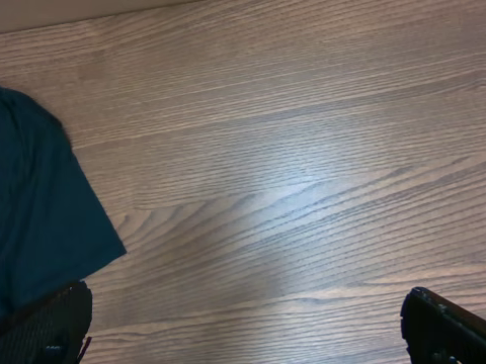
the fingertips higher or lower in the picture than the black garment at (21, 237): lower
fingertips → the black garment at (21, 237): 377 millimetres
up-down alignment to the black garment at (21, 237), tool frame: 146 millimetres down
